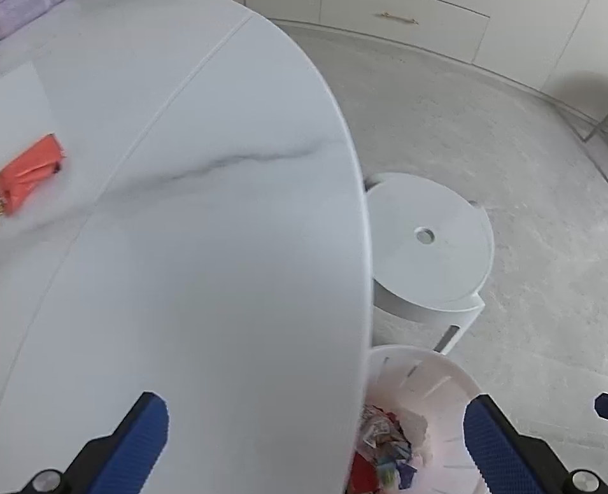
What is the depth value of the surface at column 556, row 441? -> Around 856 millimetres.
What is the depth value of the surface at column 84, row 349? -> Around 230 millimetres.
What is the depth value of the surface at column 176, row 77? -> Around 380 millimetres.
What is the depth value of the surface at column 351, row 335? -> Around 243 millimetres.
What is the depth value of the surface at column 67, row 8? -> Around 532 millimetres.
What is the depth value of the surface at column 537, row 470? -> Around 64 millimetres.
